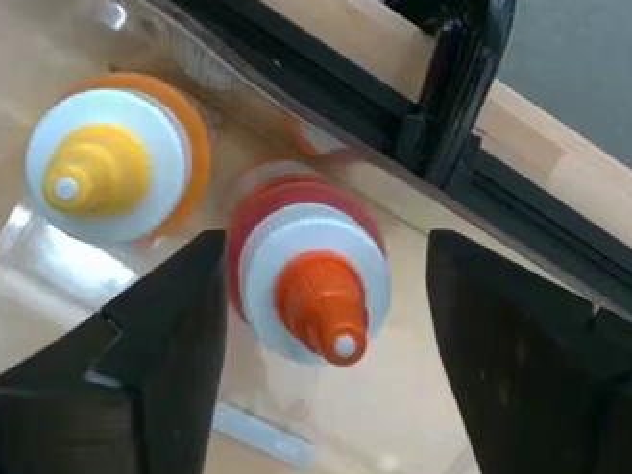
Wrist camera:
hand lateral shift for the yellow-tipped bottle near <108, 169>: left: 4 centimetres
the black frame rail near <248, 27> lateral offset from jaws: left: 2 centimetres
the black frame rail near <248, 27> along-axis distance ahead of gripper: 10 centimetres
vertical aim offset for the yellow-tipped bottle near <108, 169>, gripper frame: up: 2 centimetres
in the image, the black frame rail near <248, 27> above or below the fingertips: above
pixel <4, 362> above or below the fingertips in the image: below
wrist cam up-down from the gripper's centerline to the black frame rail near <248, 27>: up: 3 centimetres
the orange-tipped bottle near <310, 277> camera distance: 10 centimetres
